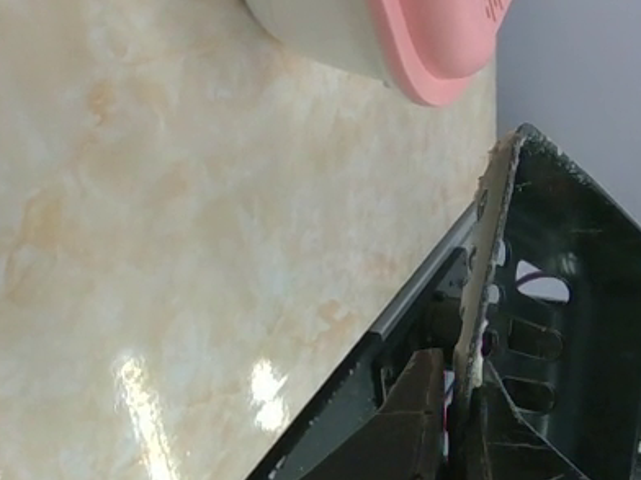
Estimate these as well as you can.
Please report the distance between the lens and the spot at <246, 7>. Measure in mm. Number only. -> 338
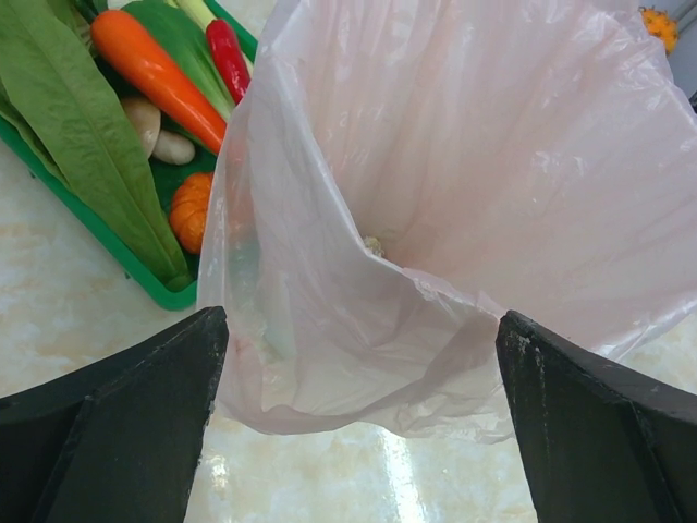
Please report the distance between the lens and the spot at <380, 144>. Measure in mm. Number only. -> 338
